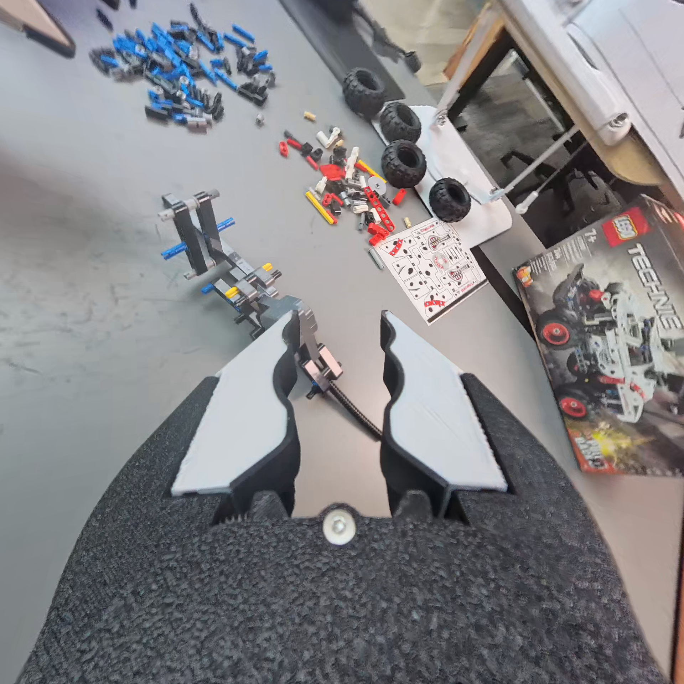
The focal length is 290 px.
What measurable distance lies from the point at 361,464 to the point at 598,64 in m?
0.380

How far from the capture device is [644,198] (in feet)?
0.916

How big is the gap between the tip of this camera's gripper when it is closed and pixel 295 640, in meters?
0.126

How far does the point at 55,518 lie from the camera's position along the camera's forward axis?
15.1cm

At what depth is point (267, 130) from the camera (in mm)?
296

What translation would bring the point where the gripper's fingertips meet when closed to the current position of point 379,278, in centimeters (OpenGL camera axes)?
(3.9, 5.2, -14.5)

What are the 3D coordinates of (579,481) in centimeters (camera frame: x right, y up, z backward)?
(26.6, -15.6, -32.1)

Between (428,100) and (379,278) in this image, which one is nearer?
(379,278)

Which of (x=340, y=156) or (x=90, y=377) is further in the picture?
(x=340, y=156)

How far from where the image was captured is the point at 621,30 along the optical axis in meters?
0.225

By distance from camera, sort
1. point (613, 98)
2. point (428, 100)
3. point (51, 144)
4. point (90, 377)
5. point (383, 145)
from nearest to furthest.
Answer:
point (90, 377), point (51, 144), point (613, 98), point (383, 145), point (428, 100)

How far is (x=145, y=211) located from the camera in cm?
22.0

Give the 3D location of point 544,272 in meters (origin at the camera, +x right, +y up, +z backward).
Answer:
(0.252, 0.087, -0.357)

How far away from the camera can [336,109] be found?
1.156 ft

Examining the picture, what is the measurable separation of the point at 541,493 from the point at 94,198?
29.9cm

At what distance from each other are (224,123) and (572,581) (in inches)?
14.60

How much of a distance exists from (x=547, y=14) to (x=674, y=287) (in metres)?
0.258

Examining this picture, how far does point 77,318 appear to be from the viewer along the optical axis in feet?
0.598

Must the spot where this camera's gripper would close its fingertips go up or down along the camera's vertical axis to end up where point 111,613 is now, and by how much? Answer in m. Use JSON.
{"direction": "down", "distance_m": 0.054}

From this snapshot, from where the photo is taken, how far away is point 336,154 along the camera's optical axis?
0.324m

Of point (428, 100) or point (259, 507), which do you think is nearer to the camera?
point (259, 507)

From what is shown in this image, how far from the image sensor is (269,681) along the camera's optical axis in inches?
1.44

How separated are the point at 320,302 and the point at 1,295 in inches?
8.03

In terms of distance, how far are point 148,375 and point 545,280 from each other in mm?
426

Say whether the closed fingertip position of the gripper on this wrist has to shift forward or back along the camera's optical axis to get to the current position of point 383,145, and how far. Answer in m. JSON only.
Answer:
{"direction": "forward", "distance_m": 0.218}

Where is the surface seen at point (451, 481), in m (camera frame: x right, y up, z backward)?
(0.024, -0.031, -0.063)

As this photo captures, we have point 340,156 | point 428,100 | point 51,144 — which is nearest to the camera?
point 51,144
